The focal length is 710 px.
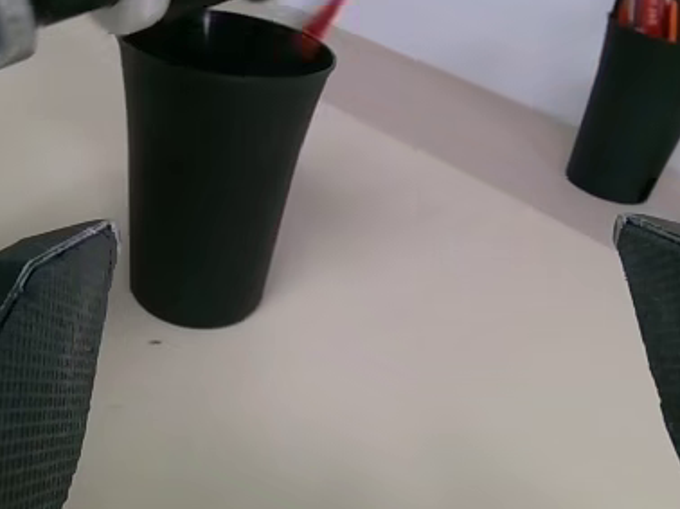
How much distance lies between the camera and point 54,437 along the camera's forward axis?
0.249ft

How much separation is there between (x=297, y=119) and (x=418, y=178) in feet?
0.752

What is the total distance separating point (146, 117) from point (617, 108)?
1.157ft

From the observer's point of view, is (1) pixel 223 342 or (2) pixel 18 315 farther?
(1) pixel 223 342

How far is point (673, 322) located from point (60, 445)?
73 mm

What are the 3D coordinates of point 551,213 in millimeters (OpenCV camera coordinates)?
(137, -28, 473)

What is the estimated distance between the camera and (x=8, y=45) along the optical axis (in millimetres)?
169

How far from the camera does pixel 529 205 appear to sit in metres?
0.474

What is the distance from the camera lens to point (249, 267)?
29.2 cm

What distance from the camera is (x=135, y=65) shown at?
228mm

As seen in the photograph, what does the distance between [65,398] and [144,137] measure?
18.5cm

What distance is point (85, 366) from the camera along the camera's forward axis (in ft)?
0.288

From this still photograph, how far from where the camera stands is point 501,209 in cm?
46.2

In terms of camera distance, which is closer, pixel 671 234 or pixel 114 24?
pixel 671 234

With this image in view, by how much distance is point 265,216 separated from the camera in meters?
0.282

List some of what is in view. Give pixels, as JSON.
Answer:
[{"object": "cup", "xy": [209, 166]}, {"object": "red marker", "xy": [333, 4]}]

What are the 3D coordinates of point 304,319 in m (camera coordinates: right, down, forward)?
(-0.016, 0.028, 0.321)
